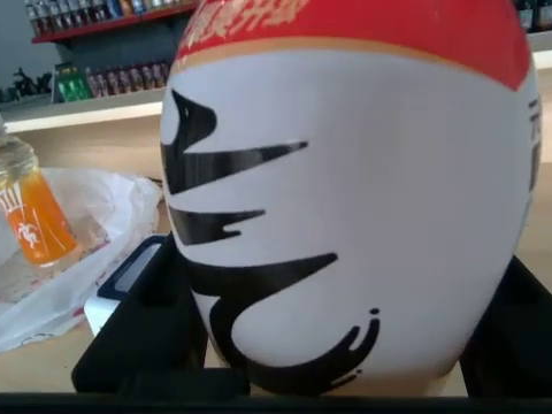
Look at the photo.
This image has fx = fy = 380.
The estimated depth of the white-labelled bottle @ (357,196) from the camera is 6 centimetres.
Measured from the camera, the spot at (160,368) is 7 centimetres away.
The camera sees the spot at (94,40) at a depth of 214 centimetres.
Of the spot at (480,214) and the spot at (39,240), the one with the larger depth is the spot at (39,240).
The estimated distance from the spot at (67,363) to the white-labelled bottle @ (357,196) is 41 centimetres.
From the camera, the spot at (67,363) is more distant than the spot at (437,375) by 30 centimetres.
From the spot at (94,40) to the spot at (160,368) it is 248 centimetres.
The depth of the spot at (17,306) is 40 centimetres.
